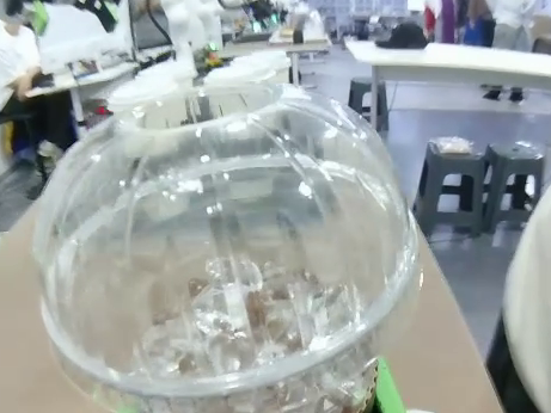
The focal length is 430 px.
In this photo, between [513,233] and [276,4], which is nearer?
[513,233]

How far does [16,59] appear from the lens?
2.551m

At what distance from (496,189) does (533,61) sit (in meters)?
0.700

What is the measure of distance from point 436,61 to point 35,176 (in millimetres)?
3260

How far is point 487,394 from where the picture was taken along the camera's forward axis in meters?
0.280

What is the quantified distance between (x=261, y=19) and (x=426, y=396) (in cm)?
245.1

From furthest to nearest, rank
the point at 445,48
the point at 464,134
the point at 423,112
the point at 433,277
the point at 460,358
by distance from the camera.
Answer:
1. the point at 423,112
2. the point at 464,134
3. the point at 445,48
4. the point at 433,277
5. the point at 460,358

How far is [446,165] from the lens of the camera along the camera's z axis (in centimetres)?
199.4

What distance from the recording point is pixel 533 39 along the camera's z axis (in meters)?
4.541

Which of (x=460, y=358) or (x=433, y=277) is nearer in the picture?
(x=460, y=358)

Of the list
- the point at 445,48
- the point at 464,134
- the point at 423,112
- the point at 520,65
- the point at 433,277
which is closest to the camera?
the point at 433,277

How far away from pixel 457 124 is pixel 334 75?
159.0 cm

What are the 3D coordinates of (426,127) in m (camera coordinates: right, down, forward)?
(1.313, -0.718, 3.617)

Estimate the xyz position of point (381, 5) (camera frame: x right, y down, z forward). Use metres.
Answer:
(1.390, -2.761, 5.330)

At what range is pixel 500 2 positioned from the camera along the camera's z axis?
382.9cm

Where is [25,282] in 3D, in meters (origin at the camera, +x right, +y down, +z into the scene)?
(-0.310, 0.087, 0.468)

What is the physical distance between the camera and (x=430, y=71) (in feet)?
5.491

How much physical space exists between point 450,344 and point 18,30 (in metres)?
3.259

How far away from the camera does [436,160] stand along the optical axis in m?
1.997

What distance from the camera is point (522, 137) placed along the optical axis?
3.291m

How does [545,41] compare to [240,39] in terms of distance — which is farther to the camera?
[545,41]

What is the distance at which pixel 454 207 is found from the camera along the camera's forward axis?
7.305 feet

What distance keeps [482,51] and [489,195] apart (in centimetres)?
74.9
